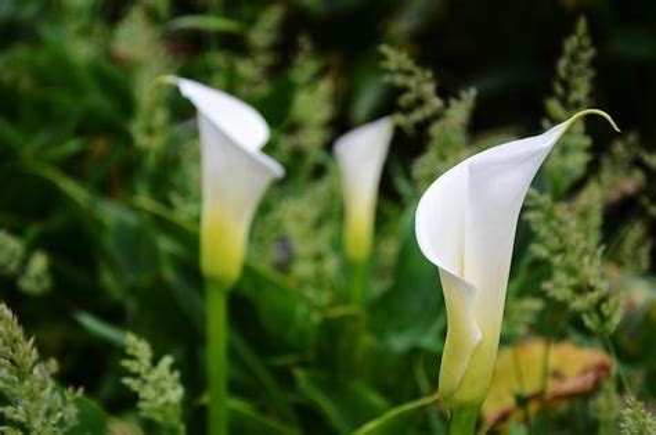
The white flower funnel shape at (x=479, y=251) and the green stem at (x=616, y=363) are thirteen centimetres apart.
Pixel (x=140, y=262) and pixel (x=591, y=200) are thirty-eight centimetres apart.
Pixel (x=493, y=252) and pixel (x=368, y=164) are thirty-nine centimetres apart.
Depth-wise, of the white flower funnel shape at (x=479, y=251) and pixel (x=140, y=262), the nearer is the white flower funnel shape at (x=479, y=251).
Seen from the camera, the green stem at (x=616, y=363) lies at a depth of ninety-four centimetres.
